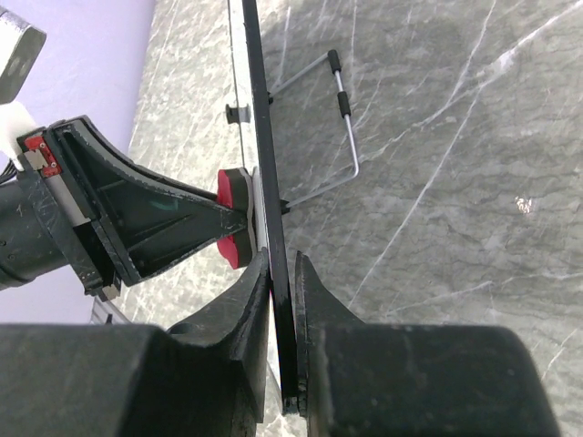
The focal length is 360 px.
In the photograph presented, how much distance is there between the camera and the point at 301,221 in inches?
15.80

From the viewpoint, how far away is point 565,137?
0.242 m

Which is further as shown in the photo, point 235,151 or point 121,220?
point 235,151

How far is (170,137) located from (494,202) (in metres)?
0.555

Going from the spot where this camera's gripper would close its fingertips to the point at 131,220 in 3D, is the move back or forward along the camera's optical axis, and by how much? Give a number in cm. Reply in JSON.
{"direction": "forward", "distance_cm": 7.0}

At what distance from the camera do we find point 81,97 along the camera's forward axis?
73.1 centimetres

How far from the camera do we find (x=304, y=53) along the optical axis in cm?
42.8

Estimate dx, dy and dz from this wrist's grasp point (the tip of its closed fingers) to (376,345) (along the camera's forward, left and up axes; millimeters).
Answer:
(-116, -13, 7)

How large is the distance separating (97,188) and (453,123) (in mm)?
268

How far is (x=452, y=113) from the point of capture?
0.976ft

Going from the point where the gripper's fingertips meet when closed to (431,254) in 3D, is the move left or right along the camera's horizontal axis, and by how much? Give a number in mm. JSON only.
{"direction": "right", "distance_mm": 115}

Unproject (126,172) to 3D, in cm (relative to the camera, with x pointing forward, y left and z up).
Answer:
(20.3, 9.8, 2.5)

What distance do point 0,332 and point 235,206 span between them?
0.698 ft

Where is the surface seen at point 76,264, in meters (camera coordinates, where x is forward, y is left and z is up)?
(0.193, 0.121, -0.026)

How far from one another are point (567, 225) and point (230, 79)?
1.517 ft

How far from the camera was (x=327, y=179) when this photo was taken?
1.254 ft

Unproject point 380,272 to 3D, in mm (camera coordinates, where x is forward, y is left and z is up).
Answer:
(328, -75, -51)

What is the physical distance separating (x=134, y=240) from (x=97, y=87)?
680 millimetres

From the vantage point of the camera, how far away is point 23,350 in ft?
0.108

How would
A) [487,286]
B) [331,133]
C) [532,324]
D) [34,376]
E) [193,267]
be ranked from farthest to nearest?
[193,267] → [331,133] → [487,286] → [532,324] → [34,376]

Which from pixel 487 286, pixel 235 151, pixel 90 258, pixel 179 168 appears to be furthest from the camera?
pixel 179 168

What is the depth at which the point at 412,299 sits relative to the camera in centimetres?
30.4

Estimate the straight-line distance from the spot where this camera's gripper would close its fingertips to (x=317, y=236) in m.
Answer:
0.235

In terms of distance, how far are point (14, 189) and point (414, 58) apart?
322 millimetres

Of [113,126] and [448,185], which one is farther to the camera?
[113,126]

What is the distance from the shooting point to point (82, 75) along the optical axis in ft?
2.379

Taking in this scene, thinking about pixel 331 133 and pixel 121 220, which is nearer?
pixel 121 220
